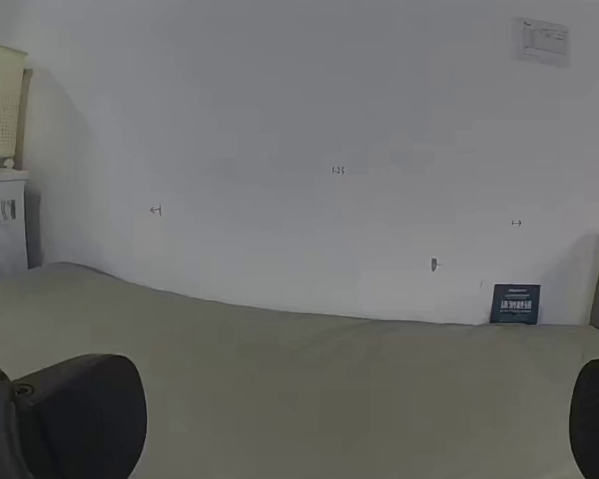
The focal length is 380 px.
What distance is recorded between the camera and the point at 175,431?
60.9 centimetres

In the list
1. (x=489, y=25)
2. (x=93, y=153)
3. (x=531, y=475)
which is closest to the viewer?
(x=531, y=475)

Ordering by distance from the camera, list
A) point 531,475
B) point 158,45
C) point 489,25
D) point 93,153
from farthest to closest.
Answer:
1. point 93,153
2. point 158,45
3. point 489,25
4. point 531,475

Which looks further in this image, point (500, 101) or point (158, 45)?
point (158, 45)

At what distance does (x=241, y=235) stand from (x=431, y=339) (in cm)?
68.1

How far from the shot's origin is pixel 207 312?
114.8 centimetres

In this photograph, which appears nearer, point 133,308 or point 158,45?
point 133,308

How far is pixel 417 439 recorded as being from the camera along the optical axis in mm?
614

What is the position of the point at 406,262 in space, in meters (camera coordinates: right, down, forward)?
(0.338, 0.078, 1.191)

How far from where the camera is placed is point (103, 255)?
1.405 m

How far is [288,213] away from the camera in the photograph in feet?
4.039

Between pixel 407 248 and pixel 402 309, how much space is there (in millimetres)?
207

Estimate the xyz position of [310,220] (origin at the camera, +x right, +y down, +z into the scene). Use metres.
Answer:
(0.036, -0.062, 1.221)

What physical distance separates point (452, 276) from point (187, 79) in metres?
1.113

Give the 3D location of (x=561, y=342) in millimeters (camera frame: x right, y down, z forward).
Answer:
(738, 335, 919)

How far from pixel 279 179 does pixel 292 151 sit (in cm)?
9.9

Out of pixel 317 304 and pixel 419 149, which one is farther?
pixel 317 304

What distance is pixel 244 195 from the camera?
1248mm

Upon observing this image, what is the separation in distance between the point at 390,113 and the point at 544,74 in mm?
550

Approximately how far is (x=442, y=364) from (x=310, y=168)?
699 millimetres

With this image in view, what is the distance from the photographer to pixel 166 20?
1.195m

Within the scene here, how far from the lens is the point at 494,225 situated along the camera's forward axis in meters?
1.119

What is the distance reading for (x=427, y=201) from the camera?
1.145 metres
